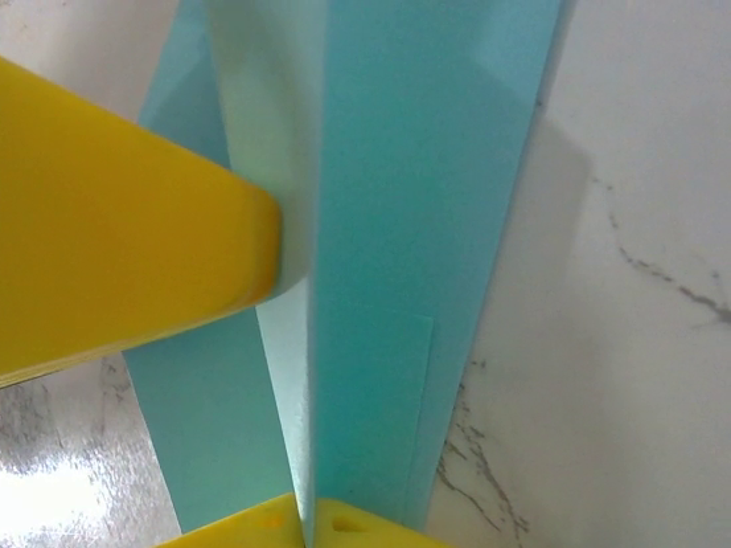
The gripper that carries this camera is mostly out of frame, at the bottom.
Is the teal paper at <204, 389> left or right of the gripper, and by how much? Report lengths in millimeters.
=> Left: 24 mm
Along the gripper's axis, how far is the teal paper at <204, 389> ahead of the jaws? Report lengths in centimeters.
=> Approximately 3.1 cm
